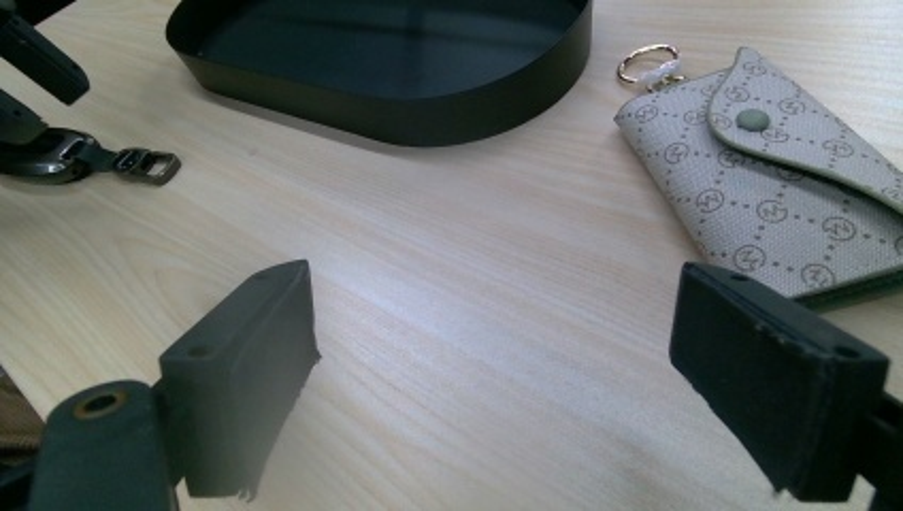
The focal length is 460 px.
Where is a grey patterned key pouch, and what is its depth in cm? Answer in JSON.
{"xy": [782, 188], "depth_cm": 15.0}
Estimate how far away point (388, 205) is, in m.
0.21
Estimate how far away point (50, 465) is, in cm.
5.1
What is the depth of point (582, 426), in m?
0.14
